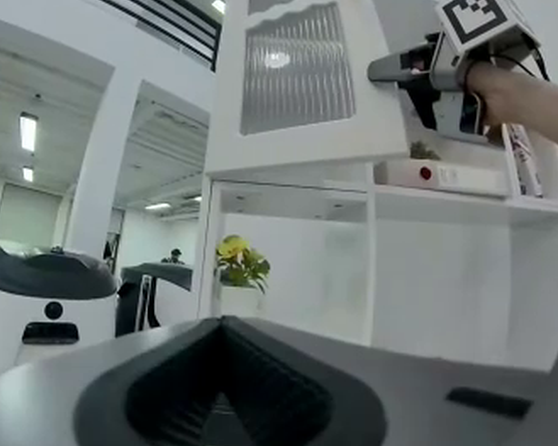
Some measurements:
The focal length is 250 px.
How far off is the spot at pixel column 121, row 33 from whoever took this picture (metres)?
Close to 1.355 m.
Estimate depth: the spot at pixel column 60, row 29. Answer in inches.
Depth: 39.2 in.
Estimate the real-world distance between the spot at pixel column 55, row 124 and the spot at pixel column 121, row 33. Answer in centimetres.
roughly 187.1 cm
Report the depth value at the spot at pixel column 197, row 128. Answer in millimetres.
2754 mm or so.
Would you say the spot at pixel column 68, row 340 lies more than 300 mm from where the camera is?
Yes.
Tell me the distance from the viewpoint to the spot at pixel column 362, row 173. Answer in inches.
Estimated at 18.1 in.
